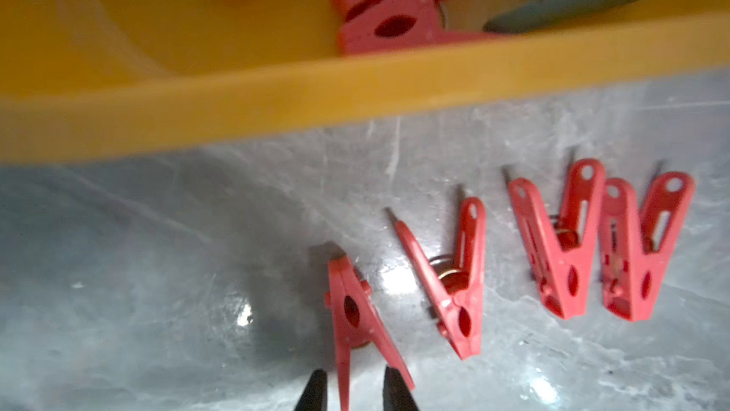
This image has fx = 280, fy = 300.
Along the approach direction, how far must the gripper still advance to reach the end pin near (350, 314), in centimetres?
Approximately 1.2 cm
